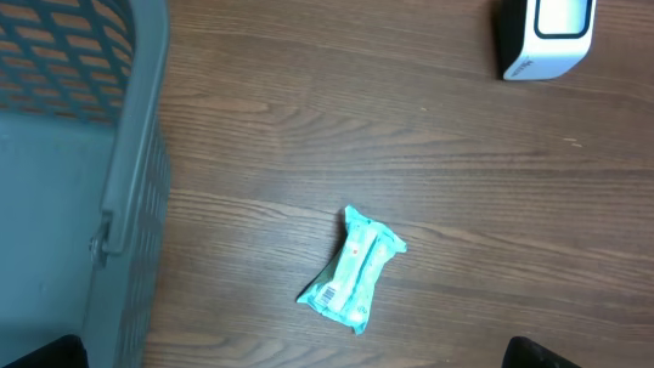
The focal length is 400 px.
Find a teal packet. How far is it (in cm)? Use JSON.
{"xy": [339, 292], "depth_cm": 44.2}
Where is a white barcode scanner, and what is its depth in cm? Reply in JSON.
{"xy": [545, 24], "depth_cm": 46.7}
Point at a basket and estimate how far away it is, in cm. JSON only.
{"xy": [34, 160], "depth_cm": 45.0}
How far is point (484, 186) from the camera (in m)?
0.506
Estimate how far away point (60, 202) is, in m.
0.447
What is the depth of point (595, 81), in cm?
54.3
